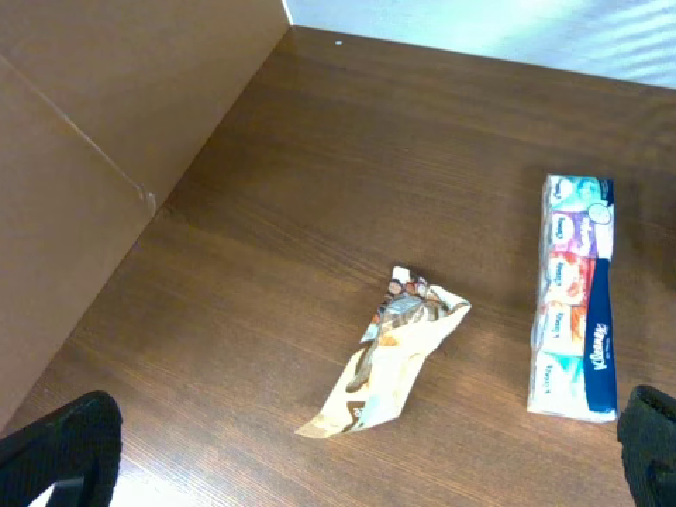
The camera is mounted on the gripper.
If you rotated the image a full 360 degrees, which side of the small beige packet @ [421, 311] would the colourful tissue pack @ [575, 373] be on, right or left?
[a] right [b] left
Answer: [a] right
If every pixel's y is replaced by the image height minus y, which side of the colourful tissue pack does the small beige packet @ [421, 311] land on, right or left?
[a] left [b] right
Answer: [a] left
